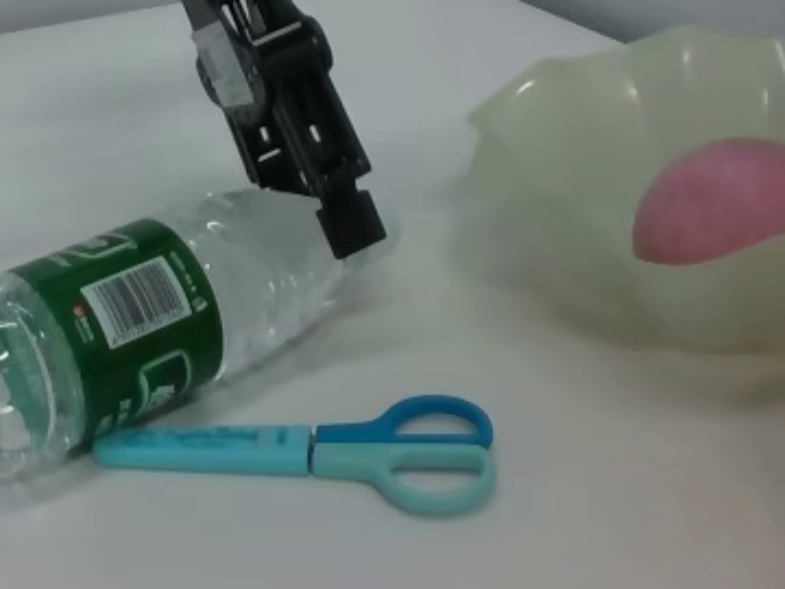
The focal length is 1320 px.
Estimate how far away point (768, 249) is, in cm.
38.6
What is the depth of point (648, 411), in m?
0.425
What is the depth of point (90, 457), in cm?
42.5
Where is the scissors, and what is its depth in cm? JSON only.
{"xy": [369, 450], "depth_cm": 40.3}
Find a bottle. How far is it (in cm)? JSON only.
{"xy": [55, 352], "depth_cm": 39.2}
